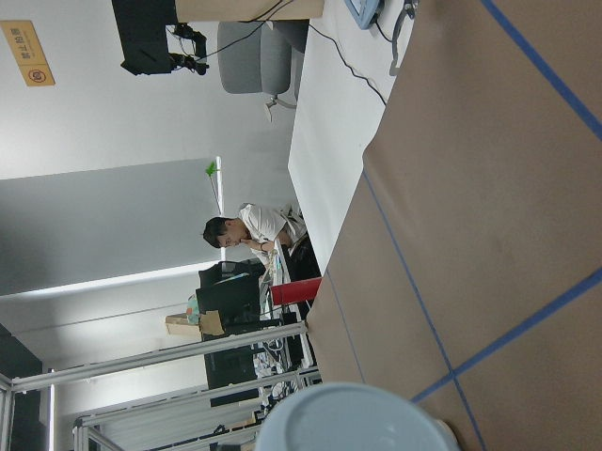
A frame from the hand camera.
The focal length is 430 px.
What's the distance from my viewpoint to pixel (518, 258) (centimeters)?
Around 47.6 centimetres.

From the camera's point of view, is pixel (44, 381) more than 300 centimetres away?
No

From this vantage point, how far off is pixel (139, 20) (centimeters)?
It's about 109.8 centimetres away.

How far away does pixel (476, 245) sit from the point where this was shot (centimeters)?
About 54.3 centimetres from the camera.

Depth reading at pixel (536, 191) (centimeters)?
Estimated at 43.7 centimetres.

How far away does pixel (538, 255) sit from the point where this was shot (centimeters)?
Looks like 44.8 centimetres.

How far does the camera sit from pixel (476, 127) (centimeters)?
That's 51.0 centimetres.

